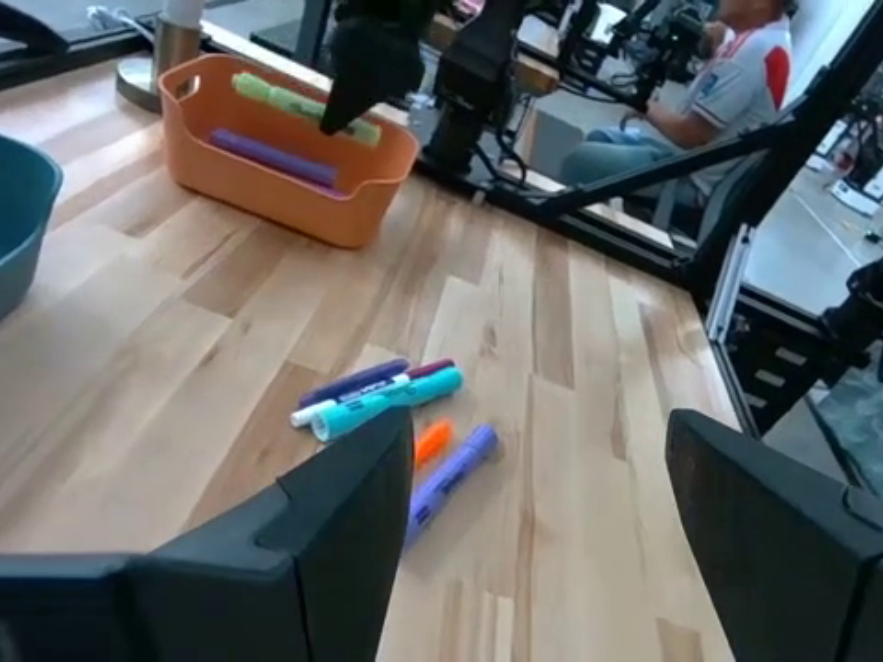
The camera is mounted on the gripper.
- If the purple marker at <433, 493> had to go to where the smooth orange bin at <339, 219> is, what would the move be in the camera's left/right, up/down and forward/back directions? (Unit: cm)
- 9.6 centimeters left, 19.1 centimeters up, 15.8 centimeters forward.
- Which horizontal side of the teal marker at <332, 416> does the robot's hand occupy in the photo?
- Right.
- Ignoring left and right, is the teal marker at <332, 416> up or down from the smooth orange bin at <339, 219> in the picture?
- Down.
